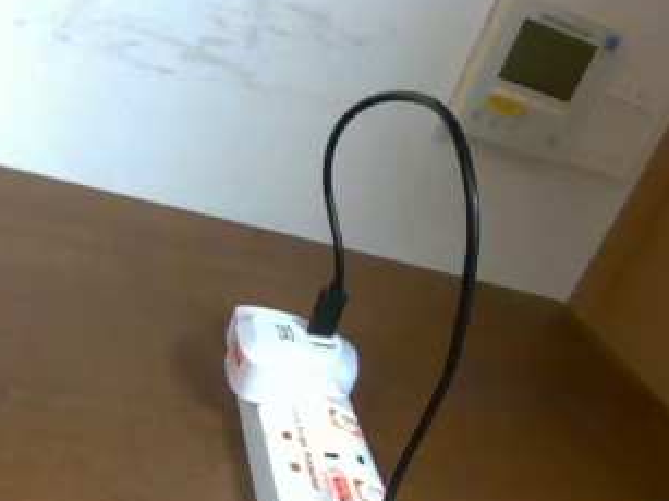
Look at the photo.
Input: Would the surface at (x=131, y=443) be more than 500 mm from the camera in this shot? Return a boolean.
Output: False
Input: what depth is the surface at (x=40, y=77) at
Output: 552 mm.
Input: What's the camera's distance to the surface at (x=611, y=77)?
Output: 694 mm.
Input: What's the camera's distance to the surface at (x=646, y=223)?
Output: 740 mm.
Input: So how far away from us is the surface at (x=240, y=210) in this picture?
Output: 654 mm.
Input: dist the surface at (x=617, y=14) to the surface at (x=40, y=77)?
Output: 506 mm.
Input: Camera distance of the surface at (x=502, y=192)?
Output: 725 mm.
